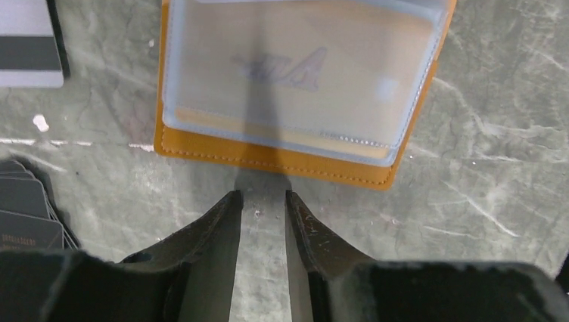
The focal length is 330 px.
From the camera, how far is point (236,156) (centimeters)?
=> 13.8
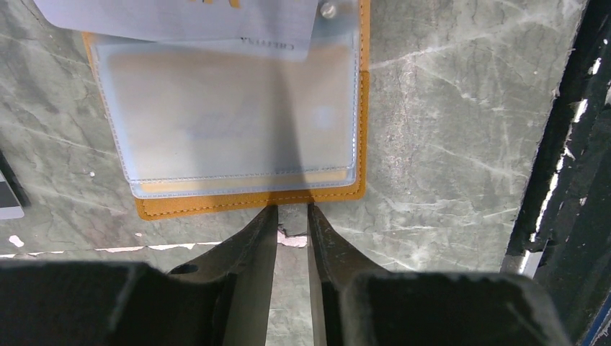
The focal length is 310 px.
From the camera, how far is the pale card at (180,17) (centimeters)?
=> 10.1
